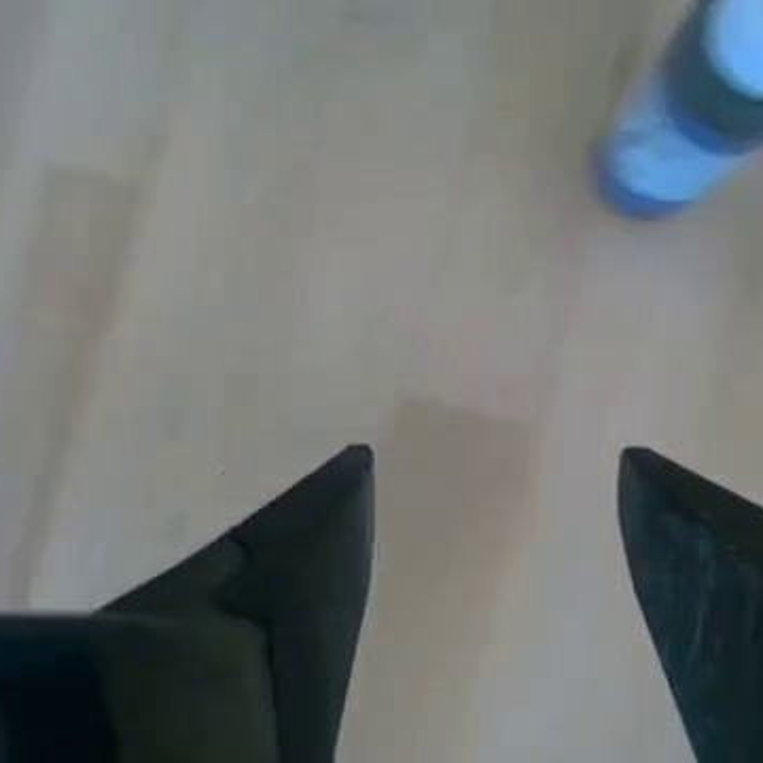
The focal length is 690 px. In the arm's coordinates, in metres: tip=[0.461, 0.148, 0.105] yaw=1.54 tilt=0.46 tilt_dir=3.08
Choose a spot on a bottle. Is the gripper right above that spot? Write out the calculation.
Bottle: pixel (759, 54)
Going straight down, the gripper lands at: (452, 469)
Error right in the picture ≈ 0.057 m
Error up in the picture ≈ 0.087 m
Picture right, in the arm's axes = (cos(yaw), sin(yaw)) = (cos(1.54), sin(1.54)) = (0.031, 1.000)
Picture up, in the arm's axes = (-sin(yaw), cos(yaw)) = (-1.000, 0.031)
Move = error right · picture right + error up · picture up = 0.057 · (0.031, 1.000) + 0.087 · (-1.000, 0.031) = (-0.085, 0.060) m
New position = tip + move = (0.461, 0.148) + (-0.085, 0.060) = (0.376, 0.208) m
Length of the move = √((-0.085)² + 0.060²) = 0.104 m
Lined up (within 0.02 m)? 0.104 ≥ 0.02, so no
